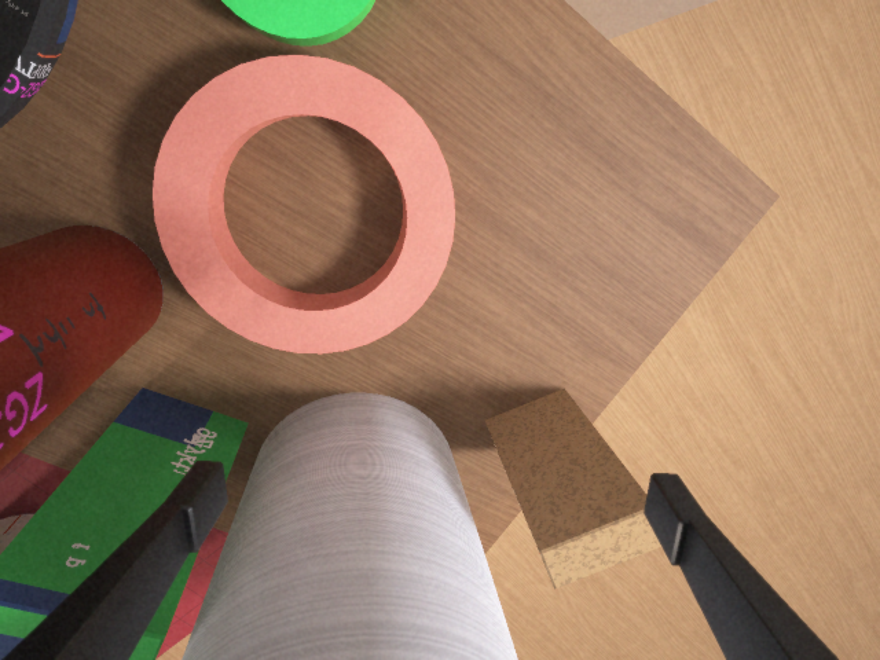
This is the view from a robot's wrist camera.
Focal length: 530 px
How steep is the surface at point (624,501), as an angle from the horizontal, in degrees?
90
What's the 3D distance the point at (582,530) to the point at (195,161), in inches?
8
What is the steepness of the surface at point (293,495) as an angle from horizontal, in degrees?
88
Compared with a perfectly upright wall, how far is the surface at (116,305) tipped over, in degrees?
0
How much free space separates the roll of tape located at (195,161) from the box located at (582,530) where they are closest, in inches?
3
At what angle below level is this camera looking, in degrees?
68
